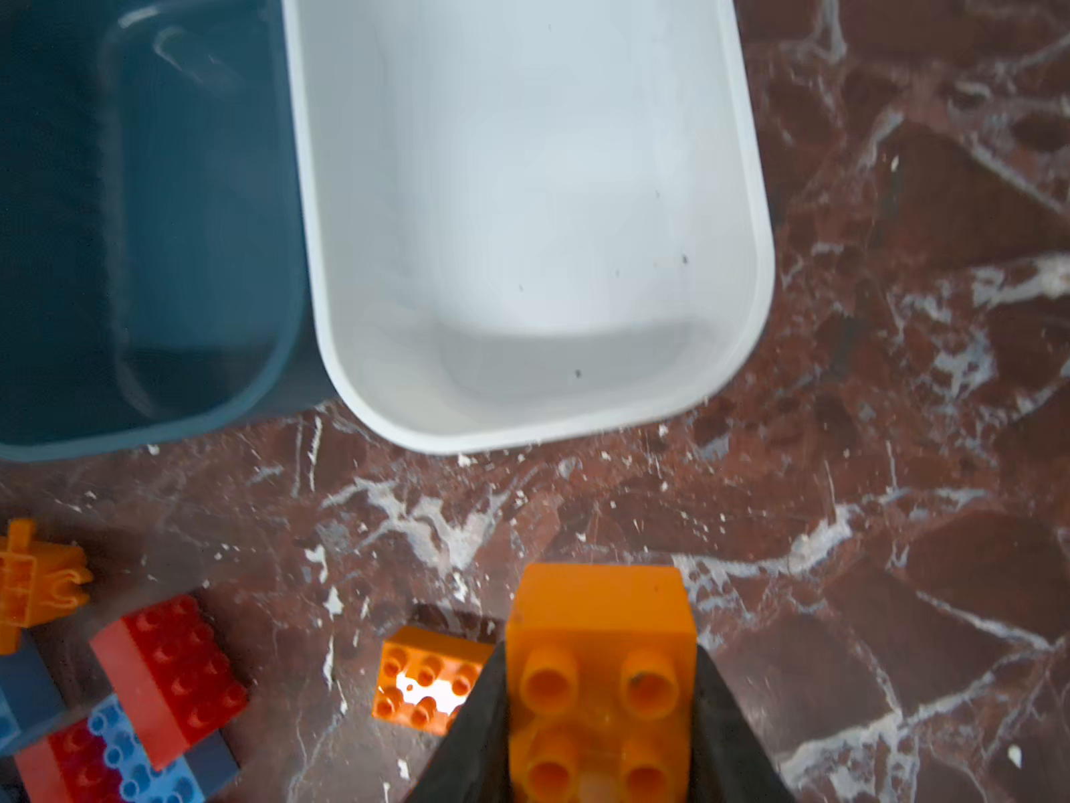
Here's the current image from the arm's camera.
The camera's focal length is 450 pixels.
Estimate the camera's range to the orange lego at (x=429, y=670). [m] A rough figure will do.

0.20

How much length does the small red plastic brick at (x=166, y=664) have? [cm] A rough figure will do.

6

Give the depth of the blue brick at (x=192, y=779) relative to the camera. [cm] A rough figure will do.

21

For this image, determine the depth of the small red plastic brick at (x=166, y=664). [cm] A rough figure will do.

21

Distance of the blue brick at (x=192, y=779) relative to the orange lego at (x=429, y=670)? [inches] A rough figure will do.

5

